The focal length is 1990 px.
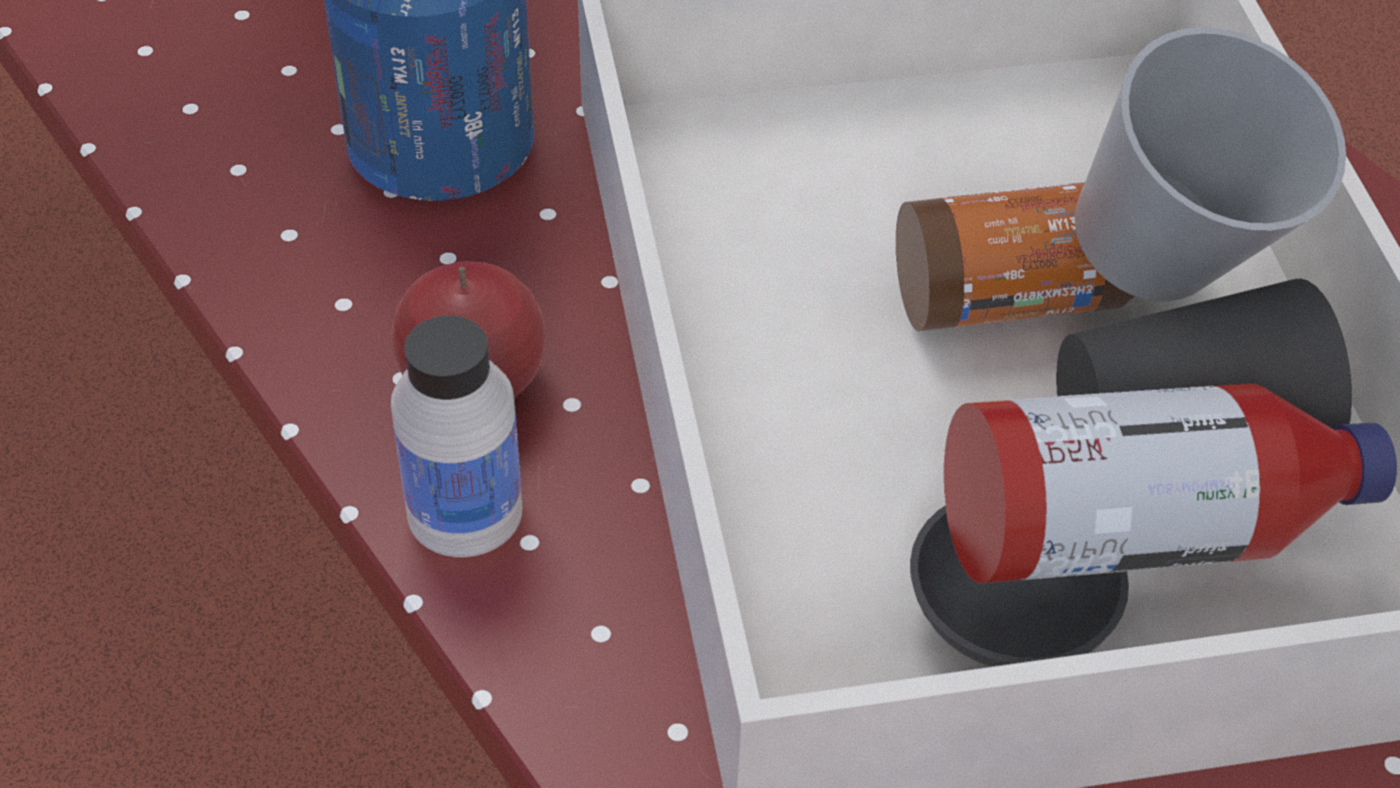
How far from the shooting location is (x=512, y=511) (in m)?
0.776

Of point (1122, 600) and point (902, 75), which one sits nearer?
point (1122, 600)

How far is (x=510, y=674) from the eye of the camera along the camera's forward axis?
0.742 m

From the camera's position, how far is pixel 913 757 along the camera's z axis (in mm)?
678

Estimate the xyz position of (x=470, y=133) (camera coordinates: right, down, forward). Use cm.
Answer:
(-10.1, -11.5, 88.0)

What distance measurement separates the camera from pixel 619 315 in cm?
86.6

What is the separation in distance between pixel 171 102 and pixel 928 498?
420mm

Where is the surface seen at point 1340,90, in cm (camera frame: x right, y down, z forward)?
(64.9, -30.8, 202.1)

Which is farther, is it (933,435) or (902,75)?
(902,75)

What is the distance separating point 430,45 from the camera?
83.9 cm

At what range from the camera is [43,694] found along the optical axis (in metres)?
1.517

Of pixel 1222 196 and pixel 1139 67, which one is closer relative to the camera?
pixel 1139 67

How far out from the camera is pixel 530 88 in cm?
91.0

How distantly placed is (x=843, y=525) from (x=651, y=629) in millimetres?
89

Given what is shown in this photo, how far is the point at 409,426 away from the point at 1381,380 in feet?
1.279

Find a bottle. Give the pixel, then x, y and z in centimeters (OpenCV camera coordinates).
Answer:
(456, 440), at (-8.9, 1.7, 72.7)

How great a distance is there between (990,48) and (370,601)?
0.804 m

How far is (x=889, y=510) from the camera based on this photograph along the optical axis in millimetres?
793
